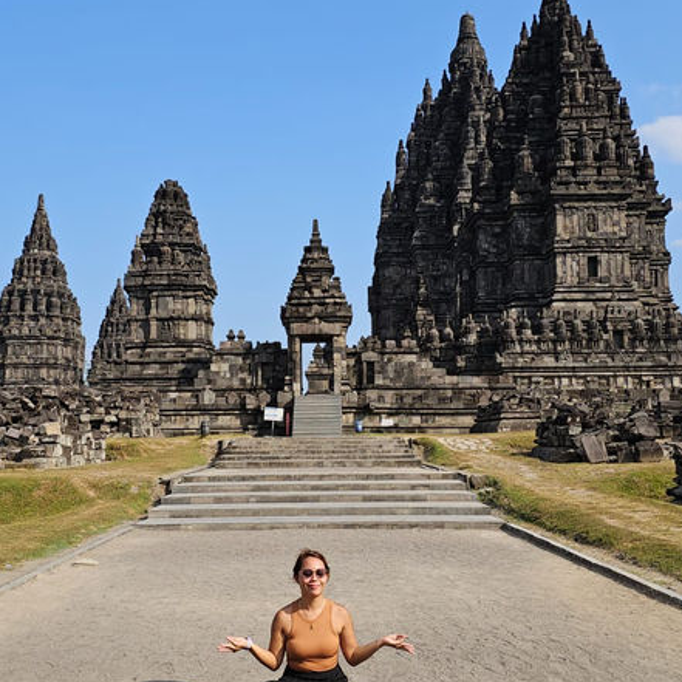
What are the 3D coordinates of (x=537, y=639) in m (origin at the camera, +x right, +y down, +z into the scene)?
(1.68, 2.56, 6.72)

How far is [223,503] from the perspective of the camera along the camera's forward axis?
52.1 ft

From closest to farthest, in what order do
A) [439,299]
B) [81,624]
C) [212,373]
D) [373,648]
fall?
[373,648]
[81,624]
[212,373]
[439,299]

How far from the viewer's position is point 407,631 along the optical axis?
277 inches

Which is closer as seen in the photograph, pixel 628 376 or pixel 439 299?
pixel 628 376

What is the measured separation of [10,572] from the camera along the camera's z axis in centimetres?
990

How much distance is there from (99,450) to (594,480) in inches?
552

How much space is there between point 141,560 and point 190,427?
22.8 m

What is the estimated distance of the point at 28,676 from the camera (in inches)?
221

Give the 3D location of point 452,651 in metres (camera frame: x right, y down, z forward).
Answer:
(0.90, 2.52, 6.32)

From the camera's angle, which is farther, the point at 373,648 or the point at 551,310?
the point at 551,310

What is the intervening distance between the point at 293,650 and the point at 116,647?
7.81 ft

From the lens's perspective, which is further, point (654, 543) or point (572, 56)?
point (572, 56)

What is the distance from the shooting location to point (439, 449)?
73.8 ft

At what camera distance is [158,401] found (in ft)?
111

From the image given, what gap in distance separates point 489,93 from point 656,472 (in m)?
55.4

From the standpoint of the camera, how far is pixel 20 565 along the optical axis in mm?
10463

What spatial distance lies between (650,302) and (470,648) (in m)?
47.8

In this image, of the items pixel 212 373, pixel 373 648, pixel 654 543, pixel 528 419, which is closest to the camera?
pixel 373 648

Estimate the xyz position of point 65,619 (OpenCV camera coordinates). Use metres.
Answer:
(-2.65, 2.68, 7.42)

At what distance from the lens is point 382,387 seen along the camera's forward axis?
34012mm

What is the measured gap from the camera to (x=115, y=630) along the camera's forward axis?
699 cm

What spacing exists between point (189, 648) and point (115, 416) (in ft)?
78.5
